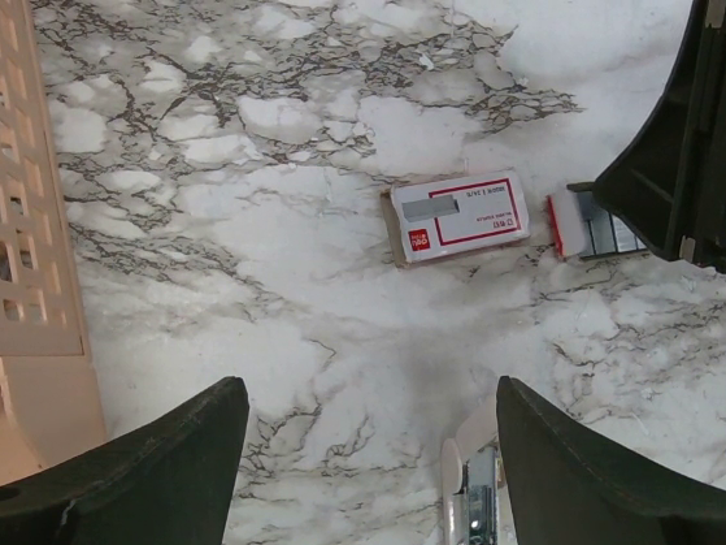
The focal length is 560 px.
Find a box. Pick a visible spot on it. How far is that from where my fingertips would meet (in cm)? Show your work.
Where the fingertips would meet: at (369, 390), depth ~ 14.9 cm
Box: at (459, 215), depth ~ 27.7 cm
Forward = object depth - fingertip depth = 27.7 - 14.9 = 12.8 cm
Right of the fingertips ~ 3.8 cm
Down from the fingertips ~ -7.0 cm
Distance = sqrt(forward**2 + right**2 + down**2) = sqrt(12.8**2 + 3.8**2 + (-7.0)**2) = 15.1 cm
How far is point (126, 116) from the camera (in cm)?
26.0
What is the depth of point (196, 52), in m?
0.27
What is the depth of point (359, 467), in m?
0.28
